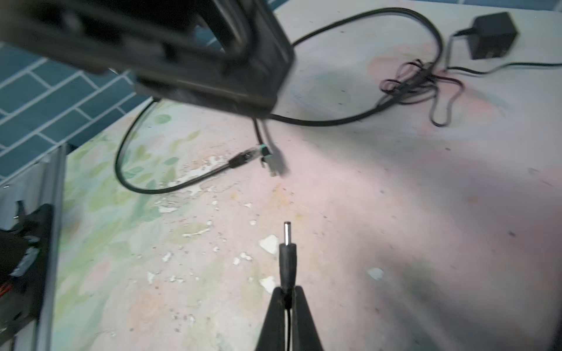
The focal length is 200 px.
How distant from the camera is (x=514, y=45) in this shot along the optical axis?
0.247m

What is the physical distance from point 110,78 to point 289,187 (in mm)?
522

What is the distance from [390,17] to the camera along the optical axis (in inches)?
14.13

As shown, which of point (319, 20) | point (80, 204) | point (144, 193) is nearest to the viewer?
point (144, 193)

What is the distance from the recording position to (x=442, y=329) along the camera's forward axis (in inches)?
5.42

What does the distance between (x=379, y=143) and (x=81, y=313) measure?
38.7 centimetres

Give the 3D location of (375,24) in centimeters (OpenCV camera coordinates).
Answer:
(16.3, -27.1, 36.0)

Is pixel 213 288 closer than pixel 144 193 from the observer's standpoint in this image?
Yes

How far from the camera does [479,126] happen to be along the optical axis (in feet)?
0.675

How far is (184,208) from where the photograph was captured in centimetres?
26.0

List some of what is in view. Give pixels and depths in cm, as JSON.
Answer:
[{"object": "barrel plug", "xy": [287, 255], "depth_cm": 8.9}]

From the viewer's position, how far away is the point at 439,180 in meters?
0.189

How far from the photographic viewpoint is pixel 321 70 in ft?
1.095

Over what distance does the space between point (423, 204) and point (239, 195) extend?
0.194 metres

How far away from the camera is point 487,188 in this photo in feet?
0.572

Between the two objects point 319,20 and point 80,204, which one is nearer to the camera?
point 80,204

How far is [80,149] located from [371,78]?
1.960 feet

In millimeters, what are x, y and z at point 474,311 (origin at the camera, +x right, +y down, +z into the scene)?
(132, 83, 138)
